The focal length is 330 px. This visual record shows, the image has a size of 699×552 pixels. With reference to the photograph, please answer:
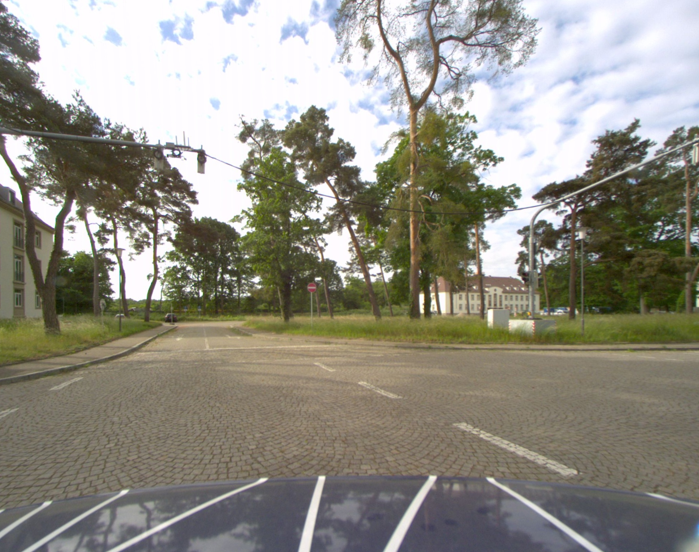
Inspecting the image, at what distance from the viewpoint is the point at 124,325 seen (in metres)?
21.2

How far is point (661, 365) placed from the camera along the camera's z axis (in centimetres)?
1083

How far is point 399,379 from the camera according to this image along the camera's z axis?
8.22 m

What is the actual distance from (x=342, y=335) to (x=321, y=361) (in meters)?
8.71

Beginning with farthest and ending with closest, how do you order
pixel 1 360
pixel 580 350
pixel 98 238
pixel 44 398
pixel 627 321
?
pixel 98 238
pixel 627 321
pixel 580 350
pixel 1 360
pixel 44 398

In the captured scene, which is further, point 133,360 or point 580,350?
point 580,350

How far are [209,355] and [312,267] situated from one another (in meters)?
14.6

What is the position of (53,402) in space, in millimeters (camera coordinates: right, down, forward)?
(-5587, 2364, 5505)

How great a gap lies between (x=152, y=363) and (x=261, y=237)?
12.8 m

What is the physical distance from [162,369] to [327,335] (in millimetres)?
10233

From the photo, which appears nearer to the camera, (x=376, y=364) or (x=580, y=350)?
(x=376, y=364)

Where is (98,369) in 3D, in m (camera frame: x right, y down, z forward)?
(-7.94, 2.93, 9.44)

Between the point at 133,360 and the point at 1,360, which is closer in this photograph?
the point at 1,360

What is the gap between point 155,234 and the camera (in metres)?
34.5

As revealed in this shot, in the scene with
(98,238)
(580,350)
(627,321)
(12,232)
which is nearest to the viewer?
(580,350)

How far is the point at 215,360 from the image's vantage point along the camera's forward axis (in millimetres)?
10889

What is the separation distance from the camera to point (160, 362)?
1061 centimetres

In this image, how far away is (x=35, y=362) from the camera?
945 cm

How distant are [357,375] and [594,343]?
13016mm

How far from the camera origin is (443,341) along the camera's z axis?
1624 centimetres

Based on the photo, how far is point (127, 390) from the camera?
6.43 meters

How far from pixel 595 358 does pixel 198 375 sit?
13.7m

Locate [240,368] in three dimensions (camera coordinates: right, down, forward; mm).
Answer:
(-3324, 2767, 9369)
